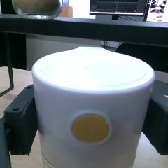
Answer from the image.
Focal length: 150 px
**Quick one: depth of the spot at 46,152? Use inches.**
3.2 in

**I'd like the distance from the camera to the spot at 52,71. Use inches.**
2.7 in

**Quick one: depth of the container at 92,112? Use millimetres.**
59 mm

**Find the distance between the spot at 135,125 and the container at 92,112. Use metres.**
0.024 m

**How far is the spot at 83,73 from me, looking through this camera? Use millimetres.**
68 mm

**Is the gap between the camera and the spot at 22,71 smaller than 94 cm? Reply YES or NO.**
YES

